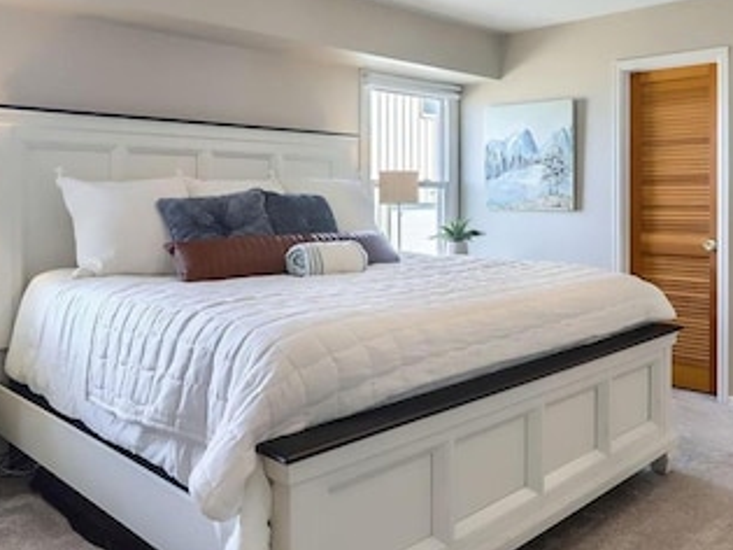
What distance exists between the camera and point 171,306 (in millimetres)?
2214

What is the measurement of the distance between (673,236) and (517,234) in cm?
113

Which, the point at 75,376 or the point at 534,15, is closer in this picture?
the point at 75,376

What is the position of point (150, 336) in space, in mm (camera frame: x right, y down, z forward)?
(-637, 176, 2169)

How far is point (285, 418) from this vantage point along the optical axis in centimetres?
171

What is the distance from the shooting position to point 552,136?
4684 millimetres

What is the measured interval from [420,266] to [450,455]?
51.3 inches

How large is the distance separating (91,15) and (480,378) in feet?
8.55

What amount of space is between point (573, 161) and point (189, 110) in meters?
2.50

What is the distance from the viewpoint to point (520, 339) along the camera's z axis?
227cm

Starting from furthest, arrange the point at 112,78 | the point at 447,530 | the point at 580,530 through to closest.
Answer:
the point at 112,78 > the point at 580,530 > the point at 447,530

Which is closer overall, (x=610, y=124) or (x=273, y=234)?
(x=273, y=234)

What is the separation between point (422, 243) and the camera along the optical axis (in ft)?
17.3

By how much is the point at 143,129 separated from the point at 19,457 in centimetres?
160

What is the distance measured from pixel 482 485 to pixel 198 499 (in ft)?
2.92

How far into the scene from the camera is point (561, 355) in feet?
8.01

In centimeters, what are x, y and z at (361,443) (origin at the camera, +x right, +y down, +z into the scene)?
(0, 41, 178)

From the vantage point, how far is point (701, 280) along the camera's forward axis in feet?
13.7

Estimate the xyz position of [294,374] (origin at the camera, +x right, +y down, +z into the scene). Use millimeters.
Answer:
(-168, 234, 1731)

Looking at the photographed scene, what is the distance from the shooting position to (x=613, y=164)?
4416mm

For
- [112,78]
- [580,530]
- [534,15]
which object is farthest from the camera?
[534,15]

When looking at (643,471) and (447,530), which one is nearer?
(447,530)

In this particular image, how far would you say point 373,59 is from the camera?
14.0ft
